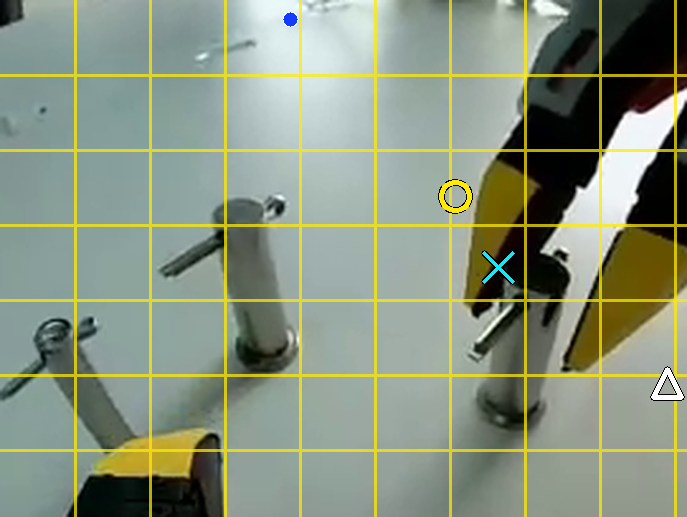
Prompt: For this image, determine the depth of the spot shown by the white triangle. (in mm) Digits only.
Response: 186

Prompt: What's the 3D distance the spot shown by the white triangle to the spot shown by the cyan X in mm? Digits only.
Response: 98

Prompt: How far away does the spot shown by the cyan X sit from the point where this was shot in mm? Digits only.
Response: 166

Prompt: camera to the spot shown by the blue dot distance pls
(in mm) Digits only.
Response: 659

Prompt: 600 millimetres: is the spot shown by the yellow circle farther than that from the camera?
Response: Nope.

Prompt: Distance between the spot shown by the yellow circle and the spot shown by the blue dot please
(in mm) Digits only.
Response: 471

